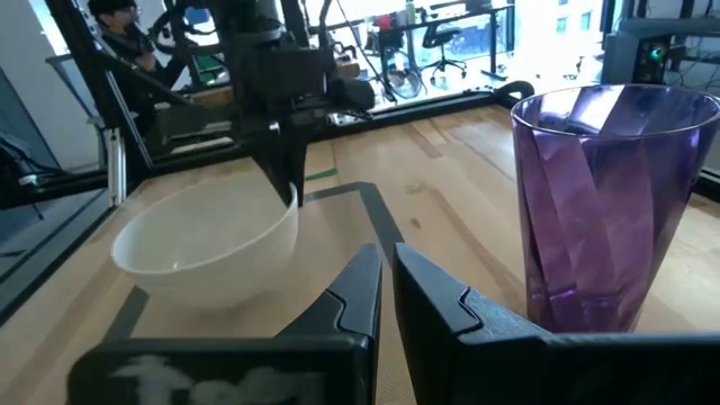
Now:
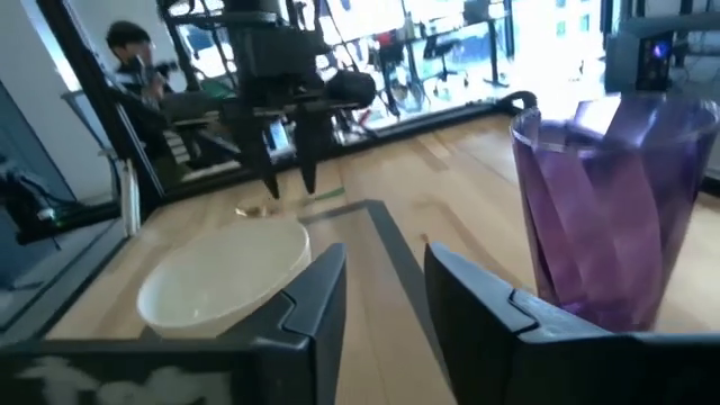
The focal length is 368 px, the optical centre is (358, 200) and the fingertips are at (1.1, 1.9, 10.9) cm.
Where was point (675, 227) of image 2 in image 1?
[668, 220]
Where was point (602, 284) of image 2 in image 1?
[592, 273]
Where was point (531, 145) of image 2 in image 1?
[532, 129]
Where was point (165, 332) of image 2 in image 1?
[147, 285]
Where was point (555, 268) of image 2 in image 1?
[546, 255]
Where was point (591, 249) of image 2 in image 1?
[584, 237]
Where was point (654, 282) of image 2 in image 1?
[643, 274]
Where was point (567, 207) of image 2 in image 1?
[563, 195]
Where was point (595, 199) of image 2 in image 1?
[593, 186]
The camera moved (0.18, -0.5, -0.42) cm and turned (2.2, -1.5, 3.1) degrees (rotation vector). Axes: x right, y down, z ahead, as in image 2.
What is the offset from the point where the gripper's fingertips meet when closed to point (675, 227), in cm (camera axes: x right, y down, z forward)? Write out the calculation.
Match in image 1: (668, 220)
Lens distortion: small
Corrected for the turn = (668, 220) rotated by (-2.2, 1.5, -3.1) degrees = (687, 217)
Shift in x = 687 - 675 = 12 px
Pixels from centre = 687 - 358 = 329 px
Depth = (focal length * move right - pixels from centre * move ahead) / shift = (368 * 0.18 - 329 * (-0.42)) / 12 = (66.24 - (-138.18)) / 12 = 204.42 / 12 = 17.0 cm
Right of the camera ~ 14.9 cm
Down from the camera ~ 1.3 cm
From the fingertips = (right, down, depth) - fingertips = (14.9, 1.3, 17.0) - (1.1, 1.9, 10.9) = (13.8, -0.6, 6.1) cm
Is that point where the fingertips would close? no
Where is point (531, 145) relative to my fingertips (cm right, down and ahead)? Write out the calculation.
Match in image 1: (532, 129)
Lens distortion: small
Corrected for the turn = (532, 129) rotated by (-2.2, 1.5, -3.1) degrees = (539, 133)
Shift in y = 133 - 145 = -12 px
Pixels from centre = 133 - 200 = -67 px
Depth = (focal length * move down - pixels from centre * move ahead) / shift = (368 * (-0.5) - (-67) * (-0.42)) / (-12) = (-184 - 28.14) / (-12) = -212.14 / (-12) = 17.7 cm
Right of the camera = (x - centre x) * depth / focal length = (531 - 358) * 17.7 / 368 = 8.3 cm
Down from the camera = (y - centre y) * depth / focal length = (145 - 200) * 17.7 / 368 = -2.6 cm
From the fingertips = (right, down, depth) - fingertips = (8.3, -2.6, 17.7) - (1.1, 1.9, 10.9) = (7.2, -4.5, 6.8) cm
Is that point where the fingertips would close? no
